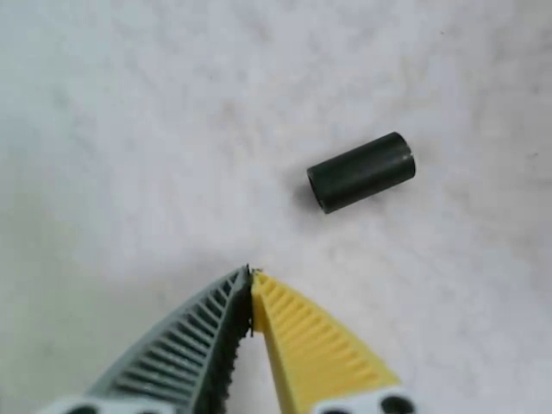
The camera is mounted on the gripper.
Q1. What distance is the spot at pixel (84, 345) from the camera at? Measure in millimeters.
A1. Approximately 144 mm

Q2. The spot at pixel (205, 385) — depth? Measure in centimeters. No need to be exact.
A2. Approximately 8 cm

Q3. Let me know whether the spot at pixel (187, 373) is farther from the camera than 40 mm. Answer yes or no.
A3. Yes

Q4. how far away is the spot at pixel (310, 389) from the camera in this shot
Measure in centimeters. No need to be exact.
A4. Approximately 8 cm

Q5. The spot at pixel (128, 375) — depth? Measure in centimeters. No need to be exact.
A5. Approximately 8 cm

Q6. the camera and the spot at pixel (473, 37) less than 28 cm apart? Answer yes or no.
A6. Yes

